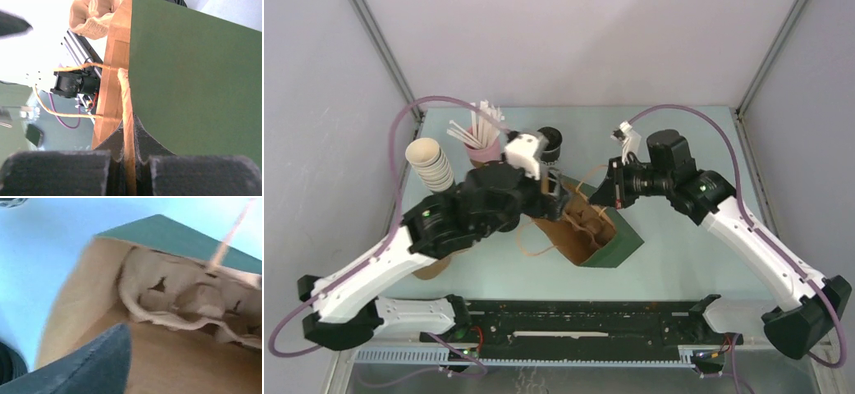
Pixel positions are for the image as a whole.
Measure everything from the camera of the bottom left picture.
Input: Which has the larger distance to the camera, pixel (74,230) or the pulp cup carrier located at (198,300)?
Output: The farther one is pixel (74,230).
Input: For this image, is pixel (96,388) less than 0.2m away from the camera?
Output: yes
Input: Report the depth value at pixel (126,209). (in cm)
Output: I'd estimate 55.2cm.
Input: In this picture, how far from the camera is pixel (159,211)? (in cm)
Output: 55.1cm or so.
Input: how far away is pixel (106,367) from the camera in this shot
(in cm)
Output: 11.7cm, roughly.
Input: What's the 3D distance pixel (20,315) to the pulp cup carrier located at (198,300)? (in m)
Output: It comes to 0.231m.
